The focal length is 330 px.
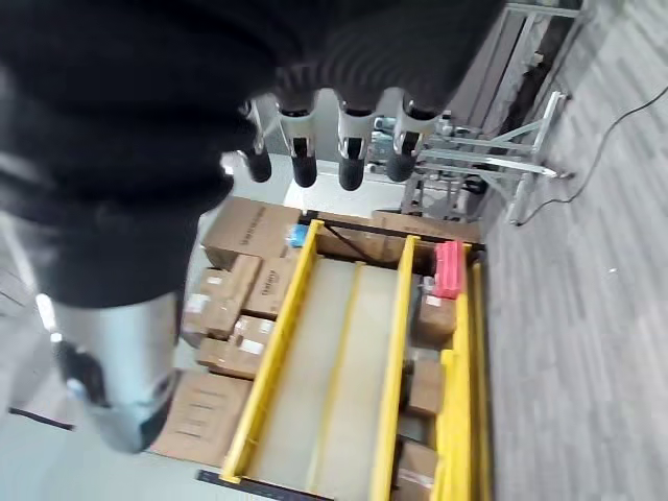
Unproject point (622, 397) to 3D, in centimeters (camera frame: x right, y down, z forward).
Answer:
(94.1, 40.4, 101.6)

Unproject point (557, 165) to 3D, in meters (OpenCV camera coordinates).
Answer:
(1.165, -0.489, 1.611)

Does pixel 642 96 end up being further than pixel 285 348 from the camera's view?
No

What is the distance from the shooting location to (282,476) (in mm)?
1739

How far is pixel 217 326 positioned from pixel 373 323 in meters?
0.998

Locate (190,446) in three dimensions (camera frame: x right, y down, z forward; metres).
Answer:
(-0.631, 0.894, 1.653)

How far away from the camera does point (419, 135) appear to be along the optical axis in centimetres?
14.6

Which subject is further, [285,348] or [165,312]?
[285,348]

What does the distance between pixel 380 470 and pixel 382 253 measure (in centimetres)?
133.7

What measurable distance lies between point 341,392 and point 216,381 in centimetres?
72.7

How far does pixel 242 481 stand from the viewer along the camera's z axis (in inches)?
62.96

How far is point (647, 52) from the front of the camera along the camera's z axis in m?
1.124

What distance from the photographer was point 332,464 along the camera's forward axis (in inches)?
70.55

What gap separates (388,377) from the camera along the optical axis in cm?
180.2

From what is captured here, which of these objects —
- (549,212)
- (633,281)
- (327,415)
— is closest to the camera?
(633,281)

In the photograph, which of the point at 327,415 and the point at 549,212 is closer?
the point at 549,212

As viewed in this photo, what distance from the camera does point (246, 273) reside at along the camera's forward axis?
2076 millimetres

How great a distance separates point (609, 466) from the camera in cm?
100.3

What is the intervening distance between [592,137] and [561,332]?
0.827m

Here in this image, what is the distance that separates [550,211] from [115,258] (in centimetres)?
198.8

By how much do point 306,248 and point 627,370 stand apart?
162.0 cm

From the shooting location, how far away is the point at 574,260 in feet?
4.544

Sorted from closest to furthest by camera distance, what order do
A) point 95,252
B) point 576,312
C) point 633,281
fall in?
point 95,252, point 633,281, point 576,312
